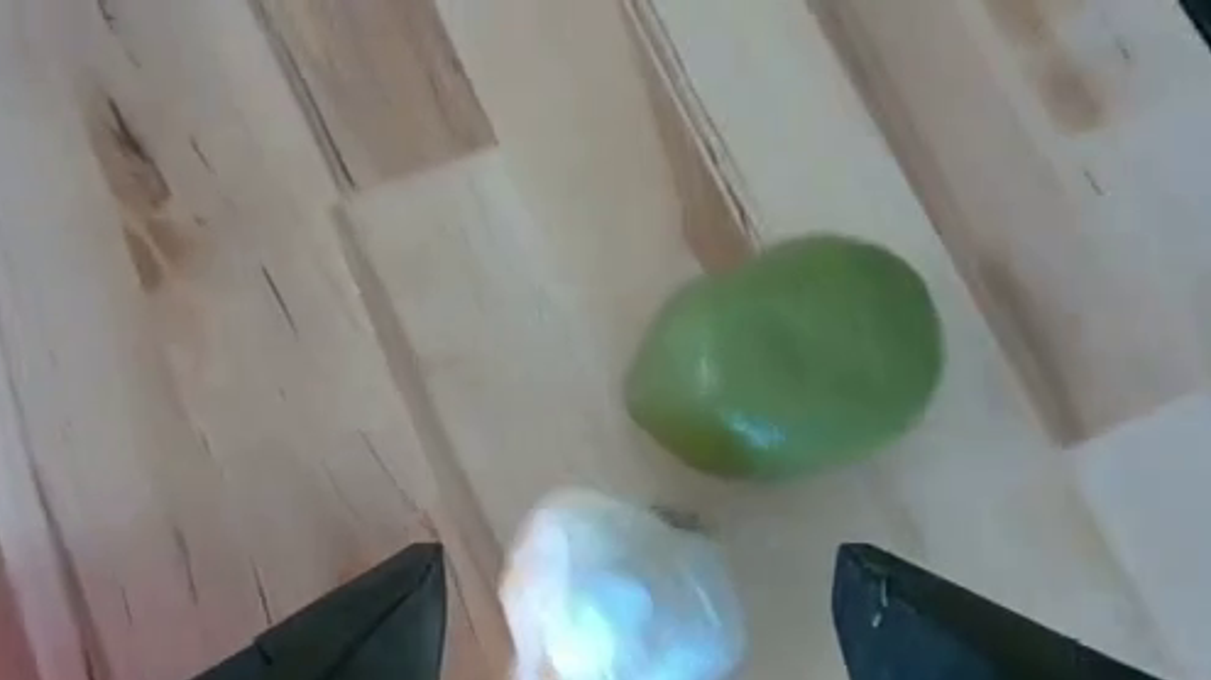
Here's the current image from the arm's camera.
A gripper closing on the green fruit needs an opening of about 3.9 centimetres.
The longest measurement of the green fruit is around 5.7 centimetres.
